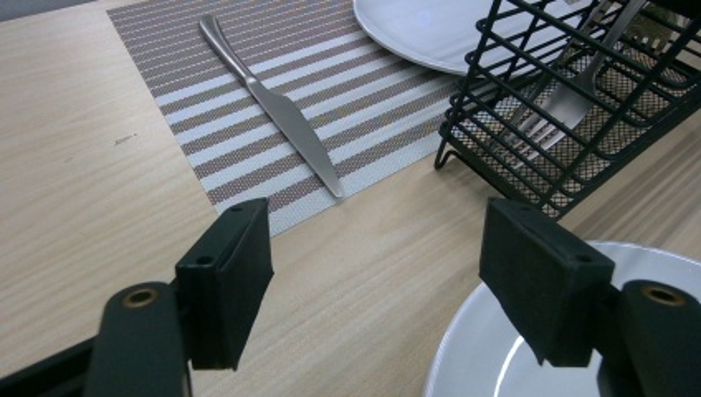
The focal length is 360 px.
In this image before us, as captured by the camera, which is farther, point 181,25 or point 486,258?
point 181,25

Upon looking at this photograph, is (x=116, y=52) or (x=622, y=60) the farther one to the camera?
(x=116, y=52)

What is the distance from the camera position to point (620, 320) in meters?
0.062

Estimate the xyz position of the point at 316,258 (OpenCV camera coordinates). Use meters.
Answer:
(-0.018, 0.032, 0.191)

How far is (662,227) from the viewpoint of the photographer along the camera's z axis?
212 millimetres

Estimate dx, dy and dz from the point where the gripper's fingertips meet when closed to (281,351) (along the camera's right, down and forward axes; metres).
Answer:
(-0.041, 0.062, 0.049)

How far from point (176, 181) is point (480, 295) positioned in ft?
0.595

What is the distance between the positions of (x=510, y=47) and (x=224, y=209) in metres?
0.166

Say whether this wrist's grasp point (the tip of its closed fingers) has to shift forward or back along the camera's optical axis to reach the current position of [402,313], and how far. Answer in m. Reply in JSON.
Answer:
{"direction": "forward", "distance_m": 0.062}

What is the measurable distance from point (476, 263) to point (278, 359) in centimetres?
11.2

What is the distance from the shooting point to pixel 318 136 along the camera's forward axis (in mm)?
236

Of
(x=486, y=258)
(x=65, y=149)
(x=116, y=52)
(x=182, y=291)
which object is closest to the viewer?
(x=182, y=291)

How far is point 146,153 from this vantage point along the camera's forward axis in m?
0.229

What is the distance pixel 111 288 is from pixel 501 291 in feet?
0.590

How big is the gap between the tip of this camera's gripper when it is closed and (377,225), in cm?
9.1

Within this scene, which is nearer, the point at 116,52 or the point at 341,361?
the point at 341,361

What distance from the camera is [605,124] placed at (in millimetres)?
128

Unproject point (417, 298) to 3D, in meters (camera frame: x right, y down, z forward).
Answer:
(0.034, 0.050, 0.180)

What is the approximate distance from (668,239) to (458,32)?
22.5cm

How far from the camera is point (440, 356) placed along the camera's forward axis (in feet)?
0.466

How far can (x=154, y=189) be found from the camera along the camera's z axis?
0.212 meters

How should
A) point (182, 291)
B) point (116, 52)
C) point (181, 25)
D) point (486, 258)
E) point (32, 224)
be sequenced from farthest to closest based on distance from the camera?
point (181, 25), point (116, 52), point (32, 224), point (486, 258), point (182, 291)

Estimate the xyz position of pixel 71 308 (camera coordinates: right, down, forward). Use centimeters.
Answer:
(-13.3, 5.2, 17.0)

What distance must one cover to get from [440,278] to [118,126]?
23.1 cm

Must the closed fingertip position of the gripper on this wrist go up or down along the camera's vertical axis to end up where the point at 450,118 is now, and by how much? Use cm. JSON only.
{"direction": "up", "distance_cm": 5.1}

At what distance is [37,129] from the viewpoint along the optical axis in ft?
0.777

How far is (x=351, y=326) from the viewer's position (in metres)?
0.171
